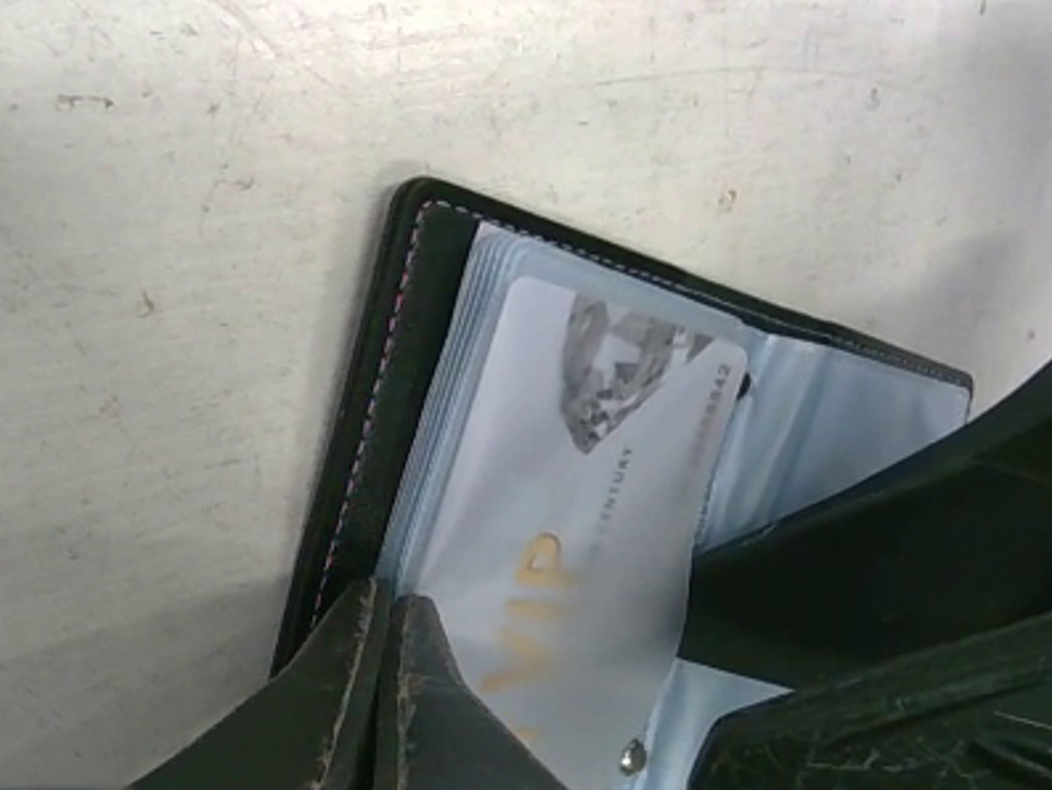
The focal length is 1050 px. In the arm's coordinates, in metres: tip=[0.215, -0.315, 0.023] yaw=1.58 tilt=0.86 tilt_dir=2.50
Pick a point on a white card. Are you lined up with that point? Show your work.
White card: pixel (573, 510)
Spot straight below the gripper: (352, 594)
Offset right in the image: about 0.034 m
Offset up in the image: about 0.011 m
Image right, in the arm's axes = (cos(yaw), sin(yaw)) = (cos(1.58), sin(1.58)) = (-0.009, 1.000)
Image up, in the arm's axes = (-sin(yaw), cos(yaw)) = (-1.000, -0.009)
Move = offset right * image right + offset up * image up = 0.034 * (-0.009, 1.000) + 0.011 * (-1.000, -0.009) = (-0.011, 0.034) m
Target = tip + move = (0.215, -0.315) + (-0.011, 0.034) = (0.204, -0.281) m
Length of the move = sqrt((-0.011)^2 + 0.034^2) = 0.036 m
Lined up (within 0.02 m)? 0.036 >= 0.02, so no
